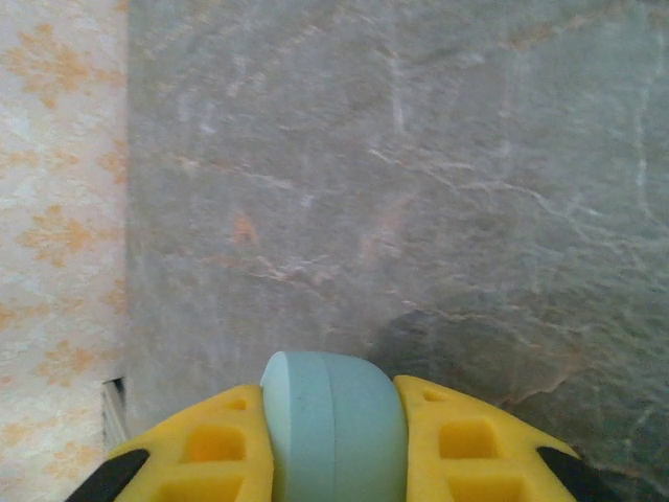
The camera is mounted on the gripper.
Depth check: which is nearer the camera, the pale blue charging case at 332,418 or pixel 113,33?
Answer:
The pale blue charging case at 332,418
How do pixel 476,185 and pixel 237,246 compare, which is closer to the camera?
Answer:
Pixel 476,185
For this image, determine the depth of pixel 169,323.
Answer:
24.8 centimetres
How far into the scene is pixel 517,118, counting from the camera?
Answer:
7.7 centimetres
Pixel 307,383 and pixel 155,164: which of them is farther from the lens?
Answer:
Pixel 155,164
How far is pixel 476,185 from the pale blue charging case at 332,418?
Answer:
5.4 centimetres
